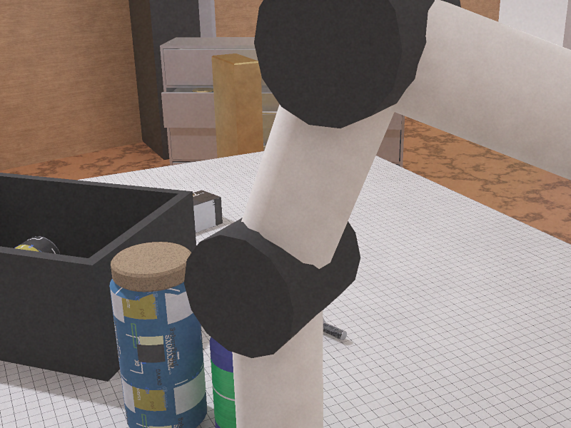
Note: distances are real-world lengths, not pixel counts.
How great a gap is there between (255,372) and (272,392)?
1.7 cm

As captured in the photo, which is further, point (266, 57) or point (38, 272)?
point (38, 272)

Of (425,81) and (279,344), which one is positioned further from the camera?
(279,344)

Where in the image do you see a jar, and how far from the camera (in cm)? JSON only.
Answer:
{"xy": [157, 338], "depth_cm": 53.5}

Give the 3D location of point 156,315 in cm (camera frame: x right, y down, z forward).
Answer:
(-9.7, 7.6, 52.8)

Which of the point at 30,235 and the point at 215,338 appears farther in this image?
the point at 30,235

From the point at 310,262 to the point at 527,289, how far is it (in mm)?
498

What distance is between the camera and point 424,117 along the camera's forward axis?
0.338 meters

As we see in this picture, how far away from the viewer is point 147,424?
56.5 cm

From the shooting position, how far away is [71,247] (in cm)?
85.7

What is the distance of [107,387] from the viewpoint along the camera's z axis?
25.42 inches

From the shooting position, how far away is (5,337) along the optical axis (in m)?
0.678

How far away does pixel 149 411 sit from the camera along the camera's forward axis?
0.559 metres

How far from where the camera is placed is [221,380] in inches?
21.48

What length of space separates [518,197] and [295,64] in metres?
2.658

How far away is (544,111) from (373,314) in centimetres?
47.2

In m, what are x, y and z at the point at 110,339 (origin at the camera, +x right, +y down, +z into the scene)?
(-0.162, 0.116, 0.652)

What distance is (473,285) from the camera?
81.9cm
